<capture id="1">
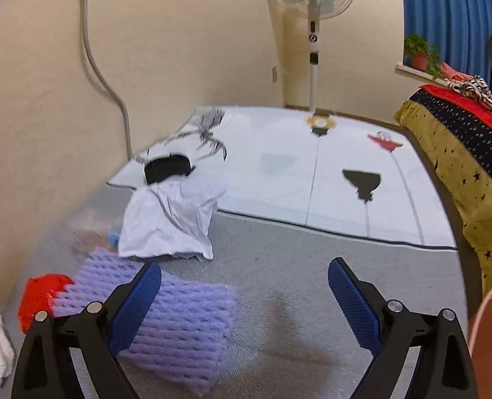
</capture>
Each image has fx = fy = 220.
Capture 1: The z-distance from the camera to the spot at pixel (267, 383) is 0.10 m.
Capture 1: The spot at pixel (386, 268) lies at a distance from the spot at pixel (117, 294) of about 0.20 m.
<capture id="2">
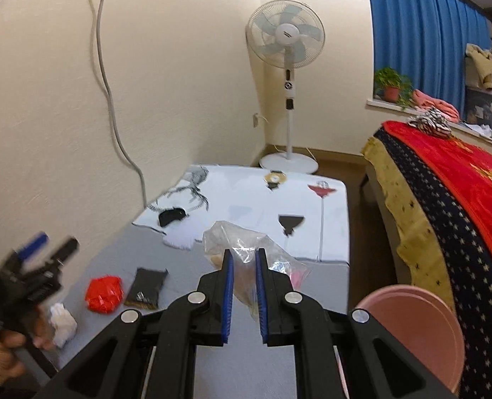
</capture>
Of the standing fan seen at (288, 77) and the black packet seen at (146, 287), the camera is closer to the black packet.
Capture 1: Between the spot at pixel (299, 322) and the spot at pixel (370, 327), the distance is 0.08 m.
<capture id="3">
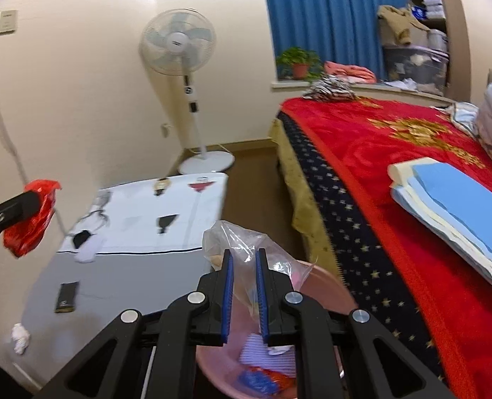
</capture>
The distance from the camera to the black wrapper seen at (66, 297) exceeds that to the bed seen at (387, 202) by 0.05 m.
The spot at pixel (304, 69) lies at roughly 1.52 m from the camera.
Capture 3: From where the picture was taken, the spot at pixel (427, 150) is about 0.36 m away.
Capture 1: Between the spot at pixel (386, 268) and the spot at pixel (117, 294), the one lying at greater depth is the spot at pixel (386, 268).
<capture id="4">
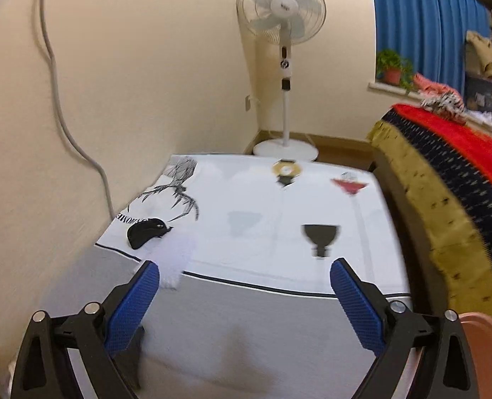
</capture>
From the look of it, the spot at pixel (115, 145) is 0.34 m from the camera.
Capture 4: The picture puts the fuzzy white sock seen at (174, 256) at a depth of 0.29 m.
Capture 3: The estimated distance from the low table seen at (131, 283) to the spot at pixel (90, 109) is 0.68 m.
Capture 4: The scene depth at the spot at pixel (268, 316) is 0.21 m.
